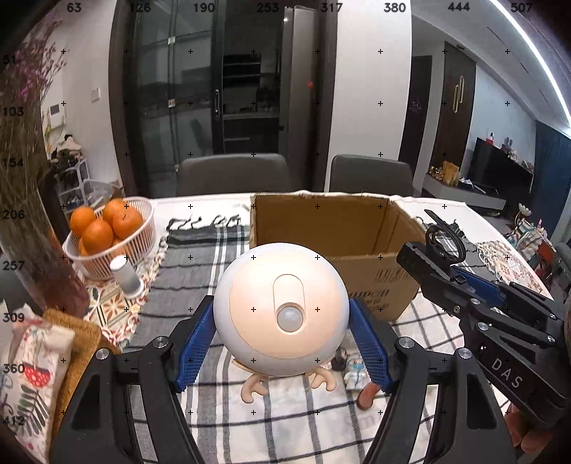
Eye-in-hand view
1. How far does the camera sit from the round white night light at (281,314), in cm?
9.2
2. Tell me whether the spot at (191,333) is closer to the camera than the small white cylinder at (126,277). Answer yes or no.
Yes
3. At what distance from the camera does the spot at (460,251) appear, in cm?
11.9
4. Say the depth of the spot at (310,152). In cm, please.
158.8
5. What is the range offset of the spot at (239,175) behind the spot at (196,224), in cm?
14.6
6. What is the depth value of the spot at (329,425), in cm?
19.4
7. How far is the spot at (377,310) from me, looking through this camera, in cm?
28.1
